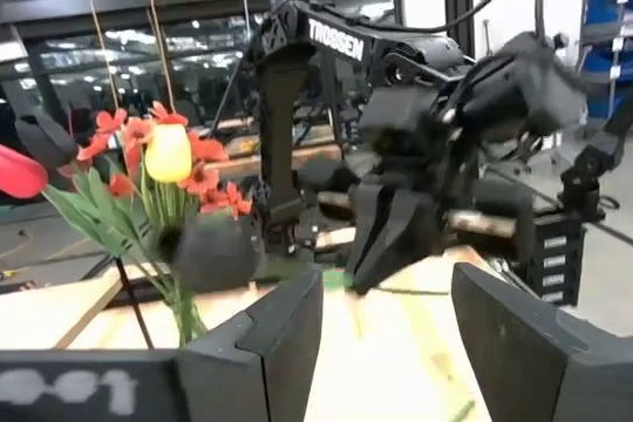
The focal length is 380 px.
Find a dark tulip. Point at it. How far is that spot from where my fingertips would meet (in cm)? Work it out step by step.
Where the fingertips would meet: at (391, 281), depth ≈ 11.0 cm
Dark tulip: at (50, 144), depth ≈ 31.6 cm
Forward = object depth - fingertip depth = 31.6 - 11.0 = 20.6 cm
Right of the fingertips ≈ -26.7 cm
Down from the fingertips ≈ -7.8 cm
Straight-line distance = √(forward² + right² + down²) = √(20.6² + (-26.7)² + (-7.8)²) = 34.6 cm
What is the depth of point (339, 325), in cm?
54.9
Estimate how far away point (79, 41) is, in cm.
384.7
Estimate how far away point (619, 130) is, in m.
0.677
